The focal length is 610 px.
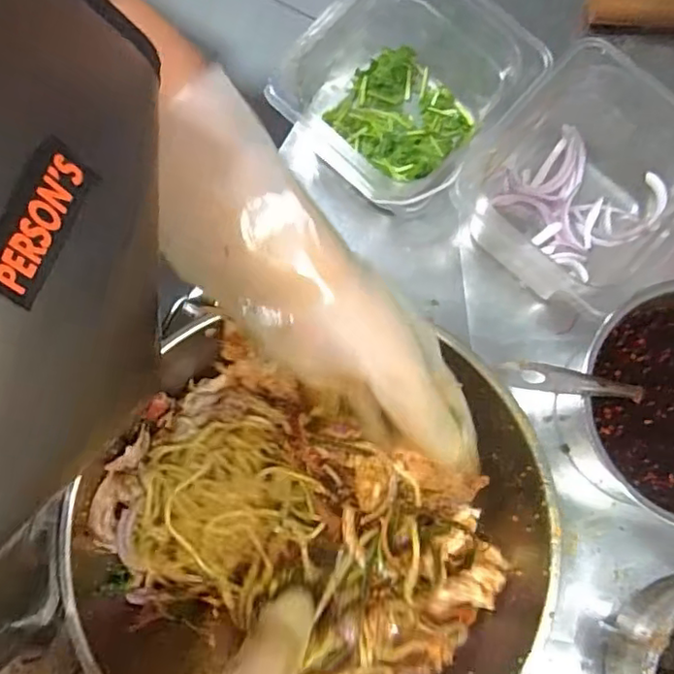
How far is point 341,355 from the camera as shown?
358 mm

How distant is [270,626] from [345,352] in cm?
16.7

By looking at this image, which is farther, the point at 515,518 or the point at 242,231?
the point at 515,518

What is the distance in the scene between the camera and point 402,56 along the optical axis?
1.874ft

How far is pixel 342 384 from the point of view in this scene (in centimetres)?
37.9

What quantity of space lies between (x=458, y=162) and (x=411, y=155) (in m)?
0.093

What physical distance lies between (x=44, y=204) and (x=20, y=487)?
4.67 inches

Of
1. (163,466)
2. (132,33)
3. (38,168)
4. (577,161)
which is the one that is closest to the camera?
(38,168)

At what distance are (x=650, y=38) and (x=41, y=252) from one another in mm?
616

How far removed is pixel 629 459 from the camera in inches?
18.07

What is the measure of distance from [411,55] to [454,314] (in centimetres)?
24.5

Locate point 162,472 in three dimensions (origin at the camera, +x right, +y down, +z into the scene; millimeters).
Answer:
(-123, 96, 427)

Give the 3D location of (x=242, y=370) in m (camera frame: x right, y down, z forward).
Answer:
(-0.071, 0.026, 0.459)

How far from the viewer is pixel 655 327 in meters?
0.481

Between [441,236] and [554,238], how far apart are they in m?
0.100

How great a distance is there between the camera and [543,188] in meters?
0.554

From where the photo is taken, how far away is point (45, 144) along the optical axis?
0.774 ft

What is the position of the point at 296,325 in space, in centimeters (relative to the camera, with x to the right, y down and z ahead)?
(-2.4, -0.6, 35.4)

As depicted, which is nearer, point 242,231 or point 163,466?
point 242,231

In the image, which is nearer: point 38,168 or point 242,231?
point 38,168

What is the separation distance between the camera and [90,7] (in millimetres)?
244

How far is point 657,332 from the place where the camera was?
0.480 metres

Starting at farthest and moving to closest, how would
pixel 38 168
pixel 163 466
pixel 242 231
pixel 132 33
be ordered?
pixel 163 466 > pixel 242 231 > pixel 132 33 > pixel 38 168
